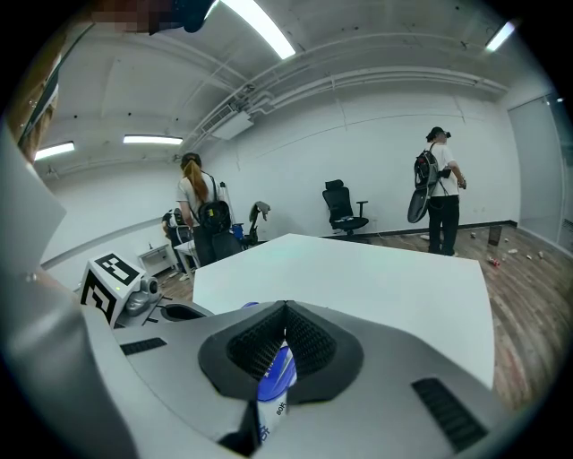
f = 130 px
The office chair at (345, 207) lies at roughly two hundred twenty-two centimetres from the camera.
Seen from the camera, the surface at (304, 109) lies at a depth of two hundred centimetres.
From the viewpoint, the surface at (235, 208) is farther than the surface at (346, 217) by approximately one hundred thirteen centimetres.
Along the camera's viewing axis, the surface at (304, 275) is forty centimetres out.
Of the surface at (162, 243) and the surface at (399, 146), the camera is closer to the surface at (399, 146).
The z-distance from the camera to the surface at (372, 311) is twenty-one centimetres.
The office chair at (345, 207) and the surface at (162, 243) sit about four hundred eighteen centimetres from each other.
